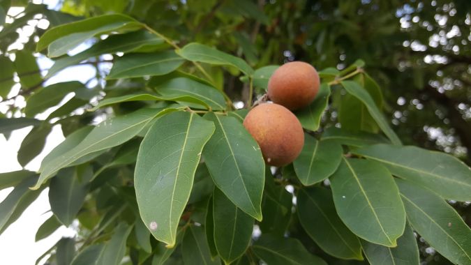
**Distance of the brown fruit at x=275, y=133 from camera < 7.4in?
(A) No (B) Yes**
A

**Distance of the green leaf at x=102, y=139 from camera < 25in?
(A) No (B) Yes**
B

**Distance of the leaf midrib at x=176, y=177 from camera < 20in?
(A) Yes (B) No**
A

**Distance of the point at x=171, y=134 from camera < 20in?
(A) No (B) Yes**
B

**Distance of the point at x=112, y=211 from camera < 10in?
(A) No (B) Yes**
A

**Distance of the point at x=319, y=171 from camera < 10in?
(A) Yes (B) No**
B

